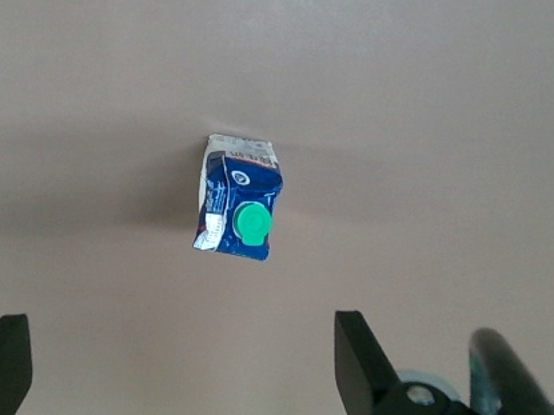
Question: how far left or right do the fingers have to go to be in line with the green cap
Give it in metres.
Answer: 0.044 m right.

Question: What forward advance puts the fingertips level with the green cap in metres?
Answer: Roughly 0.263 m.

